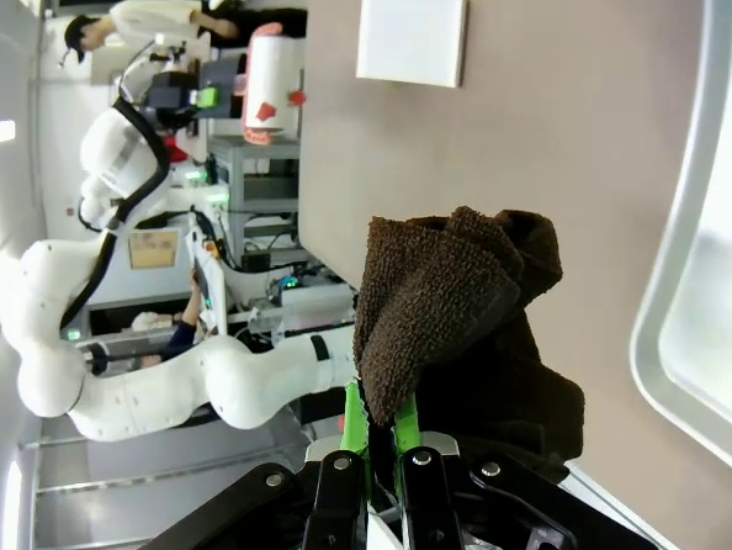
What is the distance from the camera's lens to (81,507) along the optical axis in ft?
8.971

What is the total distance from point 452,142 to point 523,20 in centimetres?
16.5

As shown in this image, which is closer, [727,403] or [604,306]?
[727,403]

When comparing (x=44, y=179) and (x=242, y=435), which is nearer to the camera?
(x=242, y=435)

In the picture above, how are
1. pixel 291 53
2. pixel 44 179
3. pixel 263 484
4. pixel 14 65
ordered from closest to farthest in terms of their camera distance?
1. pixel 263 484
2. pixel 291 53
3. pixel 14 65
4. pixel 44 179

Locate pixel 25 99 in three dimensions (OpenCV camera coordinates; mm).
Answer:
(-3893, -2017, 3807)

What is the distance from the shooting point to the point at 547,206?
392 millimetres

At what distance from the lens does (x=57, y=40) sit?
4177 millimetres

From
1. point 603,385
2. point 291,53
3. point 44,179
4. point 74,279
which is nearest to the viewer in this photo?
point 603,385

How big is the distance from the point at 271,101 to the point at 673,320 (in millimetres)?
434

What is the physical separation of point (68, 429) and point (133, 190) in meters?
3.904

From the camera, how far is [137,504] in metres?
2.944

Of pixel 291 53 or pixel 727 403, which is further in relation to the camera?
pixel 291 53

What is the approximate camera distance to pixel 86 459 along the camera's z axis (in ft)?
10.409

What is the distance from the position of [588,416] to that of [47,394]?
0.752 meters

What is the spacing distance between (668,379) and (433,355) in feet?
0.931

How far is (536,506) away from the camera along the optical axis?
0.080m

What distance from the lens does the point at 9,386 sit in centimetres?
287.2

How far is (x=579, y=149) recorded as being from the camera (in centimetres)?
35.0

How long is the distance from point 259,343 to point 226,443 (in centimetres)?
181.1

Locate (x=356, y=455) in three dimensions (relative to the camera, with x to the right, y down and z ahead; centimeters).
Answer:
(-0.2, 4.3, 10.3)

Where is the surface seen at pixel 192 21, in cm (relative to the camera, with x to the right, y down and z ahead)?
(-77.0, -113.0, 168.6)

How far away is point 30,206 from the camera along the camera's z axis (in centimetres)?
418.9
